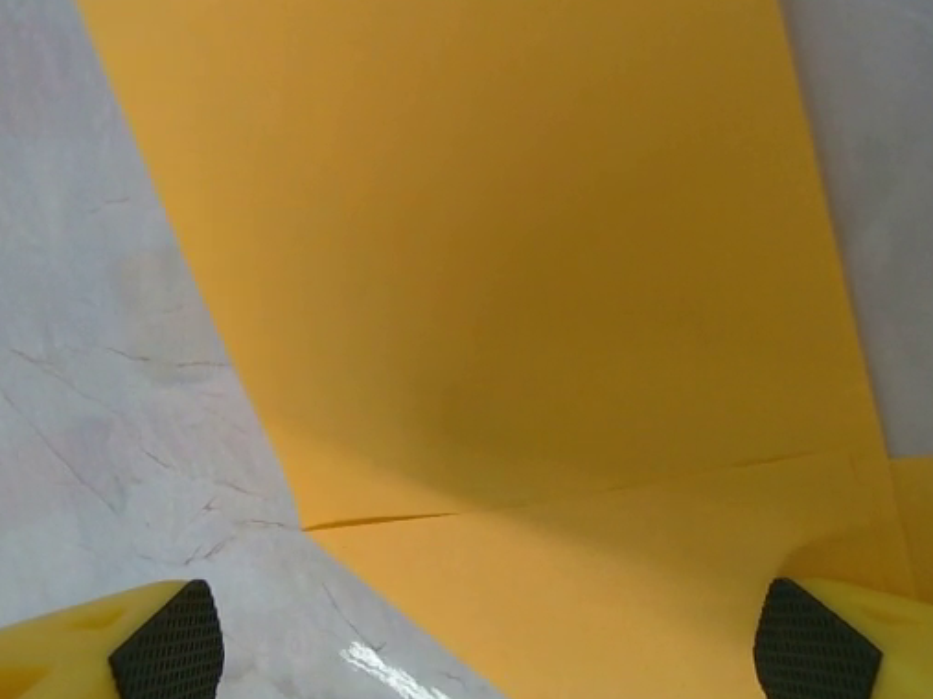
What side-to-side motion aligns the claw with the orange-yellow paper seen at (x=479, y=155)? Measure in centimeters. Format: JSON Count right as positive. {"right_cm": -0.2}
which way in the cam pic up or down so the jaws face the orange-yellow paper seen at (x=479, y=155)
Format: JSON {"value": "up"}
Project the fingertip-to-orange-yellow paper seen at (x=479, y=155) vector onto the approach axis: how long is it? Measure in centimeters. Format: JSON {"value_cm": 3.7}
